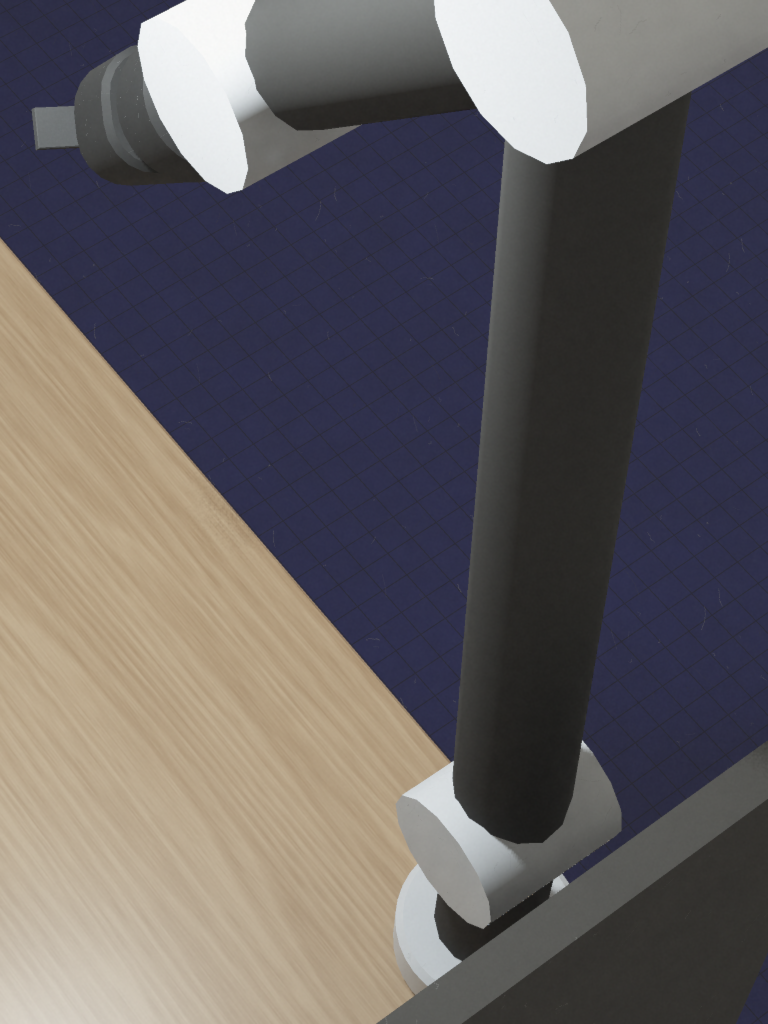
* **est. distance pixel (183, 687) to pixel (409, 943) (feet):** 0.7
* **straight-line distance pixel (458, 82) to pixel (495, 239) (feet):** 6.6
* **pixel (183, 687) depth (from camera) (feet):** 4.9
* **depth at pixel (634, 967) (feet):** 3.6
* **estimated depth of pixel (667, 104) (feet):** 2.7
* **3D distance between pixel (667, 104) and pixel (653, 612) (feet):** 6.0
